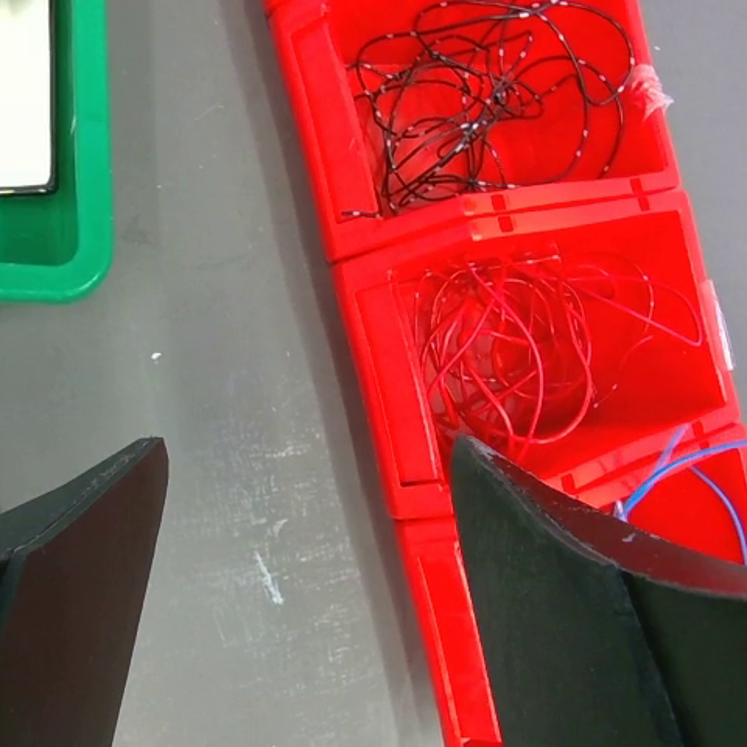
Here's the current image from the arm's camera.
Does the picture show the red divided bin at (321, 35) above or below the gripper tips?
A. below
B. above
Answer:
B
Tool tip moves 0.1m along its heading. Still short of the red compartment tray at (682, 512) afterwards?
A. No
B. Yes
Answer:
A
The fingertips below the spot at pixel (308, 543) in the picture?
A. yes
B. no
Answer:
B
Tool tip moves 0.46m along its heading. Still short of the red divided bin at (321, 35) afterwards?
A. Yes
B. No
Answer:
B
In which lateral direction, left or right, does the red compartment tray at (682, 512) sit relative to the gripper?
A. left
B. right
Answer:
B
